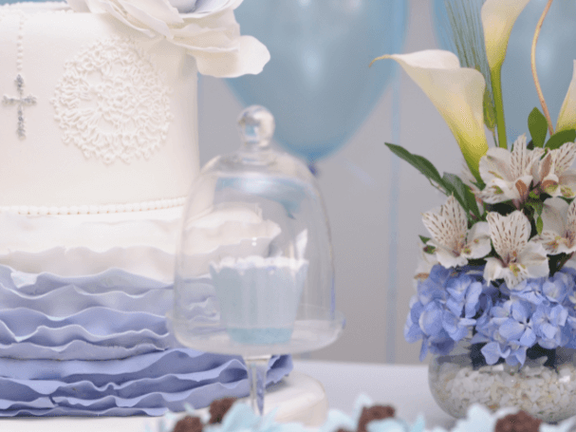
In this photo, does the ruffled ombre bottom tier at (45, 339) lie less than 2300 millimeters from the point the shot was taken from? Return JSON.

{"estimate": true}

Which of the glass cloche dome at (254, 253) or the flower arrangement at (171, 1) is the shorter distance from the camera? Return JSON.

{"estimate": "glass cloche dome"}

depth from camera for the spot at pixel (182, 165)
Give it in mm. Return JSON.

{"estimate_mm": 1135}

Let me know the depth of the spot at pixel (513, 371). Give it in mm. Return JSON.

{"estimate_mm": 1047}

